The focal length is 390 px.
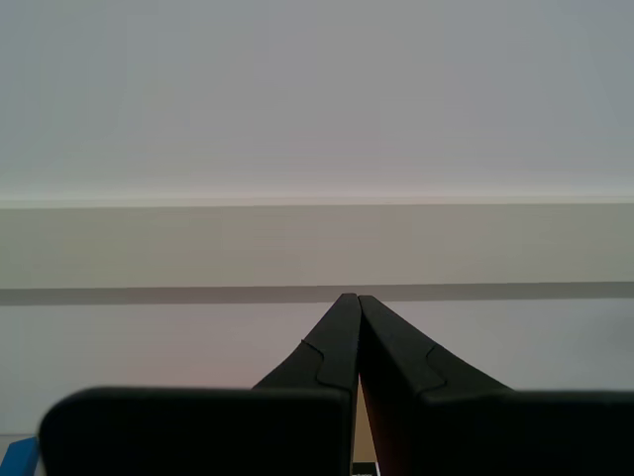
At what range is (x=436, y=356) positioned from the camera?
0.069 metres

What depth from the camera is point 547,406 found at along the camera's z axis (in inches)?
1.39

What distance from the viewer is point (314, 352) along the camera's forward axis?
0.238 feet

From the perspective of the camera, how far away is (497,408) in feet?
0.128

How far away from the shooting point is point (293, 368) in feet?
0.221

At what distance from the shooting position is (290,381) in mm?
62
